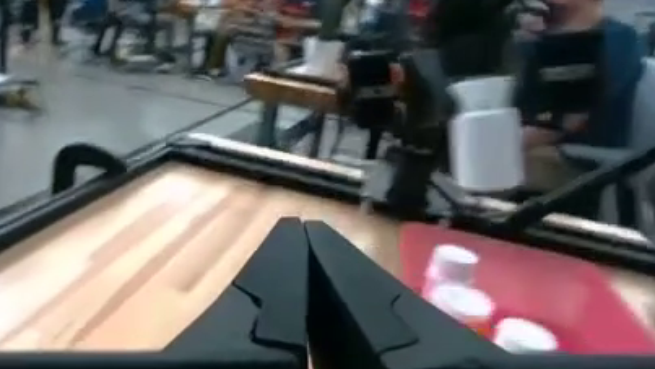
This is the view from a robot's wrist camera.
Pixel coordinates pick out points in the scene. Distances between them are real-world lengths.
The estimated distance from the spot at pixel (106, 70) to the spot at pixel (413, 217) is 512.9 cm.
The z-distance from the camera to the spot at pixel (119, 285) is 46.7 cm.
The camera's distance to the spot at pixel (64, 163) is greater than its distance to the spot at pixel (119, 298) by 21.4 cm.
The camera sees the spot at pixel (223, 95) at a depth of 501.0 cm.
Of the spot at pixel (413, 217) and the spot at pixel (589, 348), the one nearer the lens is the spot at pixel (589, 348).
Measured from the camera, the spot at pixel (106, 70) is 512.6 cm away.
